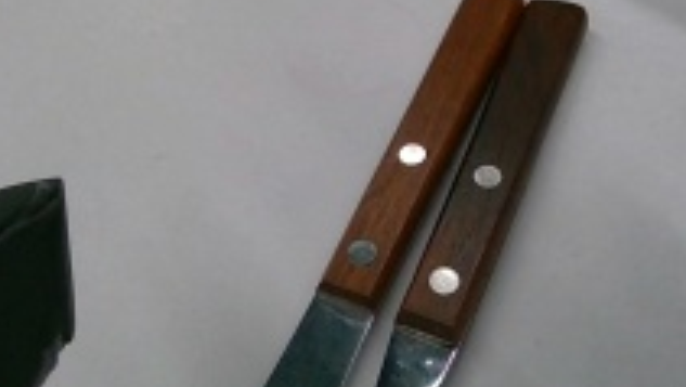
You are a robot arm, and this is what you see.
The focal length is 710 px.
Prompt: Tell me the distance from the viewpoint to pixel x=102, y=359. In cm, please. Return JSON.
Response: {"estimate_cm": 14.7}

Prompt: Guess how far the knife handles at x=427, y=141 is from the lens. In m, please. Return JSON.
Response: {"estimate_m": 0.159}

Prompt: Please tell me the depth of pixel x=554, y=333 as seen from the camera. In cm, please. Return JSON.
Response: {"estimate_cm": 14.0}

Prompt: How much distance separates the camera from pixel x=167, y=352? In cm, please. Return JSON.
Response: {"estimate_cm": 14.6}

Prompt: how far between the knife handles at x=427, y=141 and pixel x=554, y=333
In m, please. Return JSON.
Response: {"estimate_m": 0.049}

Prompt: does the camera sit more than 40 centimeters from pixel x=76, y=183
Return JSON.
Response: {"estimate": false}

